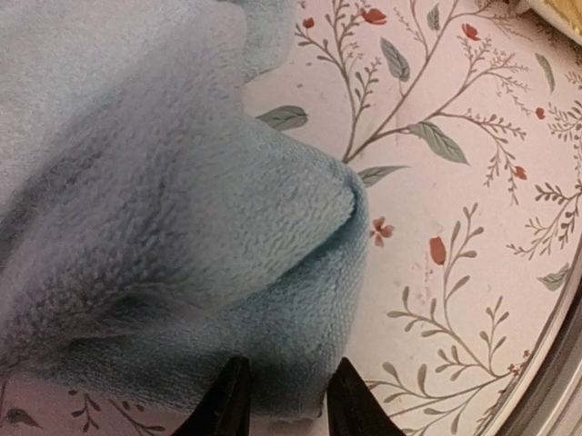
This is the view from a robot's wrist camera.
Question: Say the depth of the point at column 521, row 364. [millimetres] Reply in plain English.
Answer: The point at column 521, row 364 has a depth from the camera of 104 millimetres.

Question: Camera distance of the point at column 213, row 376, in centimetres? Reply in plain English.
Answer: The point at column 213, row 376 is at a depth of 9.2 centimetres.

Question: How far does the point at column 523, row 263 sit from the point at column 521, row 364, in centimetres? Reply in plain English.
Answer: The real-world distance between the point at column 521, row 364 and the point at column 523, row 263 is approximately 4.8 centimetres.

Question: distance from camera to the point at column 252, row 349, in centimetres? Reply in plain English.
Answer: Seen from the camera, the point at column 252, row 349 lies at a depth of 9.3 centimetres.

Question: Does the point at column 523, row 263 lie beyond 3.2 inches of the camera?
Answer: Yes

